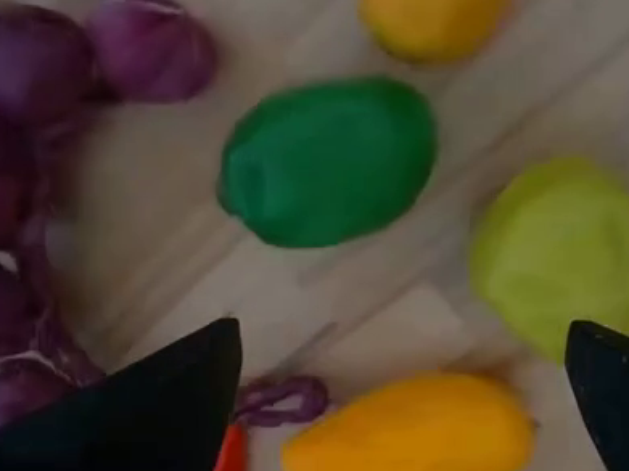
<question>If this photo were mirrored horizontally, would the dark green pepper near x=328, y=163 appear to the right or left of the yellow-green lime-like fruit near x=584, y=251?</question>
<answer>right</answer>
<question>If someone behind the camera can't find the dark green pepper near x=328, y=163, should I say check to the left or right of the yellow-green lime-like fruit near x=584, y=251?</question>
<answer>left</answer>
